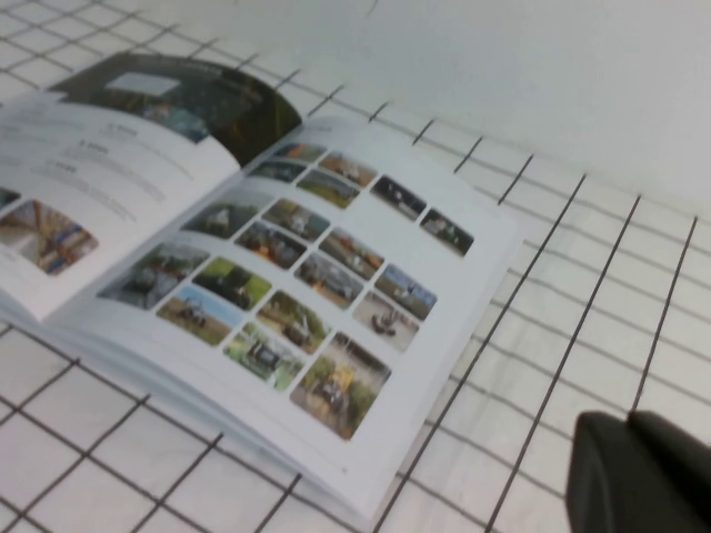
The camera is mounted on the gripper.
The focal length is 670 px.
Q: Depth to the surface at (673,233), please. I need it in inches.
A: 22.4 in
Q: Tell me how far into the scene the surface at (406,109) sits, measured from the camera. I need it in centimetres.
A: 64.4 cm
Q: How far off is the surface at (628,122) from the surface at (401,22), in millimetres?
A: 213 mm
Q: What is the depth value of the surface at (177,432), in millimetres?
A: 366 mm
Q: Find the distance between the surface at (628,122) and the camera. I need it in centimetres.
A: 56.9 cm
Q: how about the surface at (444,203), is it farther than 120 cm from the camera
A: no
